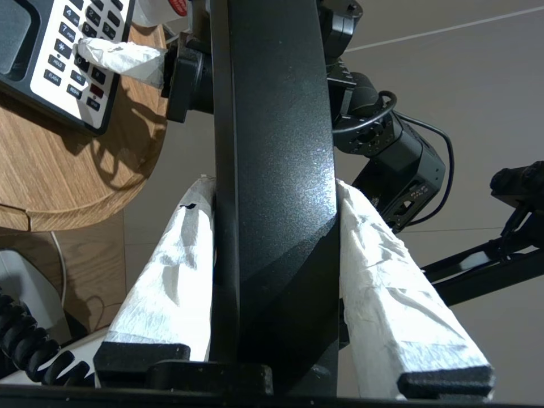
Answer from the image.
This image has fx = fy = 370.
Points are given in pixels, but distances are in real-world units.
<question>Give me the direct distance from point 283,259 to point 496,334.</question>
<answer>96.6 cm</answer>
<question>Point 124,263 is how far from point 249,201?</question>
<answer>125.4 cm</answer>
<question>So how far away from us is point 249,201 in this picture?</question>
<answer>9.5 cm</answer>
